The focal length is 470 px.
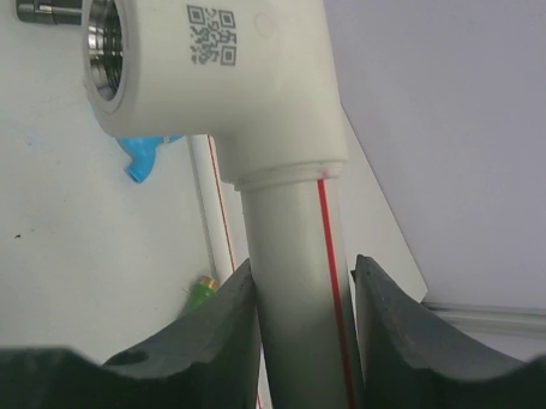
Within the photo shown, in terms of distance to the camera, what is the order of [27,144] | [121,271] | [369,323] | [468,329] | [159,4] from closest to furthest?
[159,4], [369,323], [27,144], [121,271], [468,329]

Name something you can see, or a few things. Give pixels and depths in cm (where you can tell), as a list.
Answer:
- blue faucet [145, 155]: 49.0 cm
- white pipe [295, 277]: 11.5 cm
- green faucet [203, 292]

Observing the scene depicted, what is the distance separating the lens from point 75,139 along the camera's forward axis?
1.532 ft

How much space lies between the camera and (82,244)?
459mm

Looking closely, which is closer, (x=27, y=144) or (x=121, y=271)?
(x=27, y=144)

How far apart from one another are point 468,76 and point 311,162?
0.515 m

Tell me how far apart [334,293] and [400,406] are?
0.041 m

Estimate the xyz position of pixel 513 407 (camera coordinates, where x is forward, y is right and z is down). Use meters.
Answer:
(0.041, 0.022, 0.019)

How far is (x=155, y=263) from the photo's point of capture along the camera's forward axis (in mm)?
501

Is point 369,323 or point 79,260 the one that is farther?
point 79,260

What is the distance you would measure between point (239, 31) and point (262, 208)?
1.64 inches

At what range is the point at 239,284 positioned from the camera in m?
0.116

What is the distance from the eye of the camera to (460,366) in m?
0.064

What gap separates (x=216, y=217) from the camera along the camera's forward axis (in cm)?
54.1

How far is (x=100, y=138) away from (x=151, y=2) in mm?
421

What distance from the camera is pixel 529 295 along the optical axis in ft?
2.160

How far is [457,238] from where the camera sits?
691 mm

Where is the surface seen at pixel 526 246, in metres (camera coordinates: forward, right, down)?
(0.617, 0.351, 0.058)
